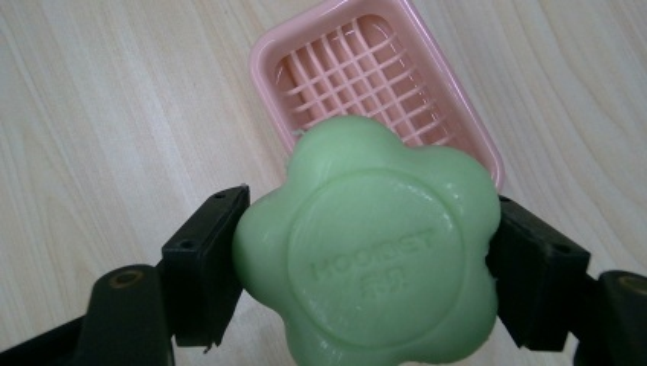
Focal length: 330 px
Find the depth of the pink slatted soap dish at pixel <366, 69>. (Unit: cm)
Around 17.3 centimeters.
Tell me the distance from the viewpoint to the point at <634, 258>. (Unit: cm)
17.7 centimeters or so.
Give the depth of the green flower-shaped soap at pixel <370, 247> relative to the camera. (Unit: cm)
Roughly 6.9 centimeters.
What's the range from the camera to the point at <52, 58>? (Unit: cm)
Roughly 19.3 centimeters.
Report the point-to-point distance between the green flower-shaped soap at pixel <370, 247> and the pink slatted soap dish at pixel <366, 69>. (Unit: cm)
Estimated: 12.8 centimeters.
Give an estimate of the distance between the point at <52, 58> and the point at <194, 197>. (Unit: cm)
roughly 11.8 centimeters
